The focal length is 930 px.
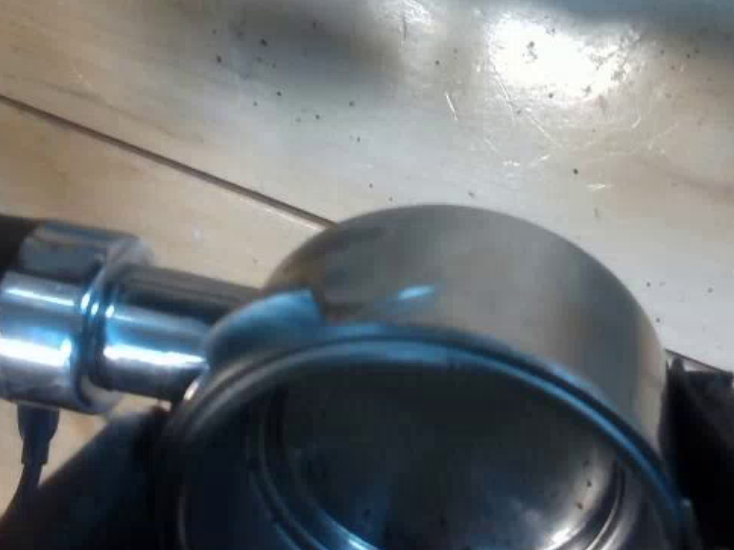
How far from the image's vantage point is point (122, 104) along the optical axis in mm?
291

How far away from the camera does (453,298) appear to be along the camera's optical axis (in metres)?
0.098

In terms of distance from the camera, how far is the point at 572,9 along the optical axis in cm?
21.4

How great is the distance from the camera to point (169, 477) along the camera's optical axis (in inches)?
3.92

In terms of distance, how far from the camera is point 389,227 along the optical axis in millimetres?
116

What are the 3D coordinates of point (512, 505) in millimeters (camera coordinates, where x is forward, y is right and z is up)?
(123, 19, -31)

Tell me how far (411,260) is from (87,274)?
0.160 feet

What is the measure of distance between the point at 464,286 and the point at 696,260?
0.141 m

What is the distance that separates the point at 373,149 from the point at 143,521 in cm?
16.9

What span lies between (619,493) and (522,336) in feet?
0.108

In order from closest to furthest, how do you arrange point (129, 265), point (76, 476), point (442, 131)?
point (76, 476)
point (129, 265)
point (442, 131)

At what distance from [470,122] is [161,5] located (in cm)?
9.7

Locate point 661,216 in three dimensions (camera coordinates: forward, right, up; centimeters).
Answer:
(22.3, 7.2, 1.4)

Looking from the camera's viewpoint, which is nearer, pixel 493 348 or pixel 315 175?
pixel 493 348

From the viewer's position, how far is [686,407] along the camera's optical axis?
0.104 m

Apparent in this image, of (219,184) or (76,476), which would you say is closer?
(76,476)

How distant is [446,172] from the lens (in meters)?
0.247

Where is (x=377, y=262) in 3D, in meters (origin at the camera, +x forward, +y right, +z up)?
(0.107, 0.001, 0.001)

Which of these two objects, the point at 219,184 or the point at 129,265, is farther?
the point at 219,184

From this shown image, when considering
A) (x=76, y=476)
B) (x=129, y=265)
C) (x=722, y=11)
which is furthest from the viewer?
(x=722, y=11)

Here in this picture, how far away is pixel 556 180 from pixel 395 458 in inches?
4.95

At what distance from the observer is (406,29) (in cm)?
23.5

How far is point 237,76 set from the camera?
26.6 centimetres
